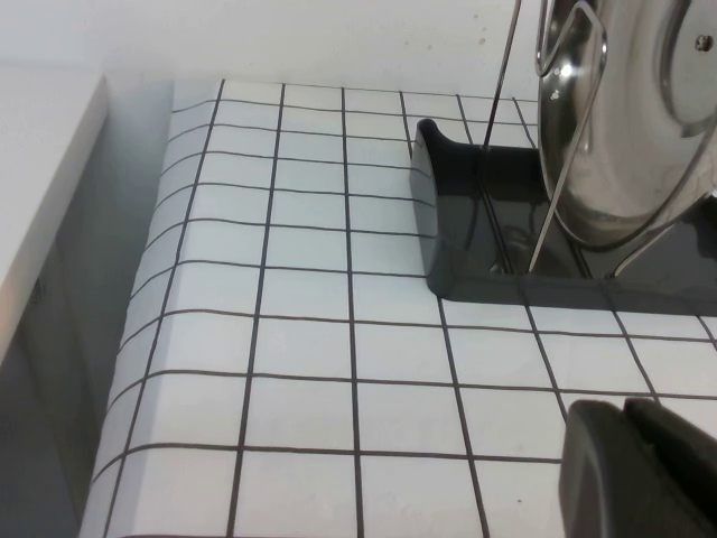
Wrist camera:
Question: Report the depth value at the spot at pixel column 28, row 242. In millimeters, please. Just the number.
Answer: 393

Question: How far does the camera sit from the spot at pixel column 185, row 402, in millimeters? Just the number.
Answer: 319

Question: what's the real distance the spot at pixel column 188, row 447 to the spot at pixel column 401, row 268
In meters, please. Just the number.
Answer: 0.170

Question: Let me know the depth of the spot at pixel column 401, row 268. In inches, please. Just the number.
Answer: 16.2

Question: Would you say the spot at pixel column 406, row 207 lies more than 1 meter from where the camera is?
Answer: Nope.

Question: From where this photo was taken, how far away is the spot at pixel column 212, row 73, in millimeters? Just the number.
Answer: 582

